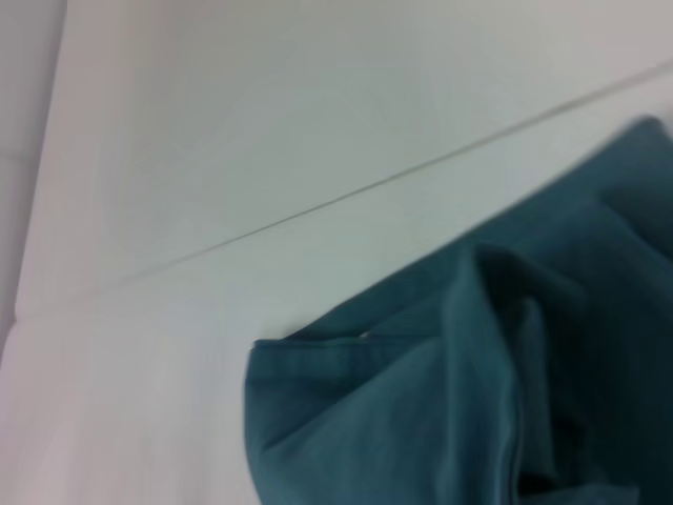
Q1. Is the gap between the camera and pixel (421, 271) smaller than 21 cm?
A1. no

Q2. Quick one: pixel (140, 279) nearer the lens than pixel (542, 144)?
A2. no

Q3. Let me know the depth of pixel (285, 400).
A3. 37.2 cm

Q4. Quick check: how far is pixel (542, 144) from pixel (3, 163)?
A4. 75.7 cm

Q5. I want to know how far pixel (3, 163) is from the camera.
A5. 85.4 cm

